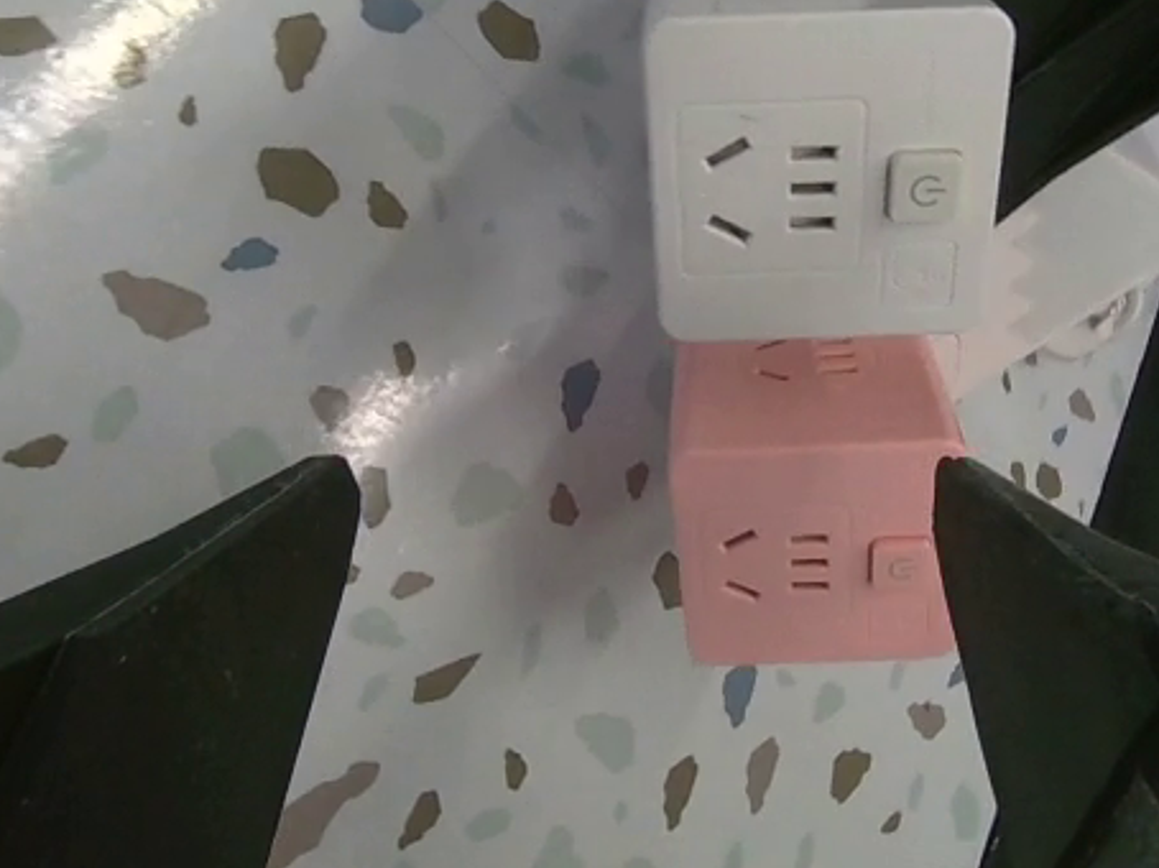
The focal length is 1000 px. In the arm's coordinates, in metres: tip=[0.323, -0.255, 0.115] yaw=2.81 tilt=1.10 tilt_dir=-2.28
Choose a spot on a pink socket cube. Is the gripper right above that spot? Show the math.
Pink socket cube: at (807, 450)
Where the gripper would land: (389, 465)
Offset right in the image ≈ 0.053 m
Offset up in the image ≈ 0.003 m
Image right, in the arm's axes = (cos(yaw), sin(yaw)) = (cos(2.81), sin(2.81)) = (-0.946, 0.326)
Image up, in the arm's axes = (-sin(yaw), cos(yaw)) = (-0.326, -0.946)
Move = offset right · image right + offset up · image up = 0.053 · (-0.946, 0.326) + 0.003 · (-0.326, -0.946) = (-0.051, 0.014) m
Goal = tip + move = (0.323, -0.255) + (-0.051, 0.014) = (0.272, -0.241) m
Distance to move = √((-0.051)² + 0.014²) = 0.053 m
Lined up (within 0.02 m)? 0.053 ≥ 0.02, so no
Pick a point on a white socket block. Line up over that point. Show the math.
White socket block: at (823, 85)
Where the gripper would land: (389, 465)
Offset right in the image ≈ 0.023 m
Offset up in the image ≈ 0.061 m
Image right, in the arm's axes = (cos(yaw), sin(yaw)) = (cos(2.81), sin(2.81)) = (-0.946, 0.326)
Image up, in the arm's axes = (-sin(yaw), cos(yaw)) = (-0.326, -0.946)
Move = offset right · image right + offset up · image up = 0.023 · (-0.946, 0.326) + 0.061 · (-0.326, -0.946) = (-0.042, -0.050) m
Goal = tip + move = (0.323, -0.255) + (-0.042, -0.050) = (0.281, -0.305) m
Distance to move = √((-0.042)² + (-0.050)²) = 0.065 m
Lined up before the move (within 0.02 m)? 0.065 ≥ 0.02, so no
